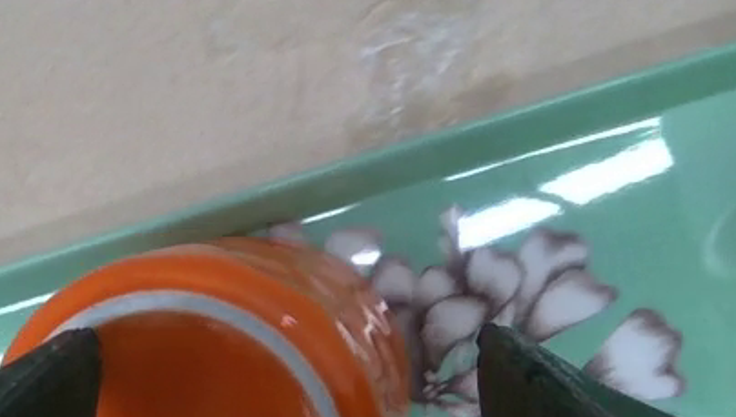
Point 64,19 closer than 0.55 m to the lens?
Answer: yes
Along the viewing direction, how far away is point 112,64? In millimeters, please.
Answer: around 233 mm
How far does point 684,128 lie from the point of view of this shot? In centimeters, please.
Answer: around 22.6 cm
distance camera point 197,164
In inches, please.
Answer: around 9.2 in
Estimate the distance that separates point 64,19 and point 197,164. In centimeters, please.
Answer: around 6.0 cm
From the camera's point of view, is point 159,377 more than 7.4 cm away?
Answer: yes
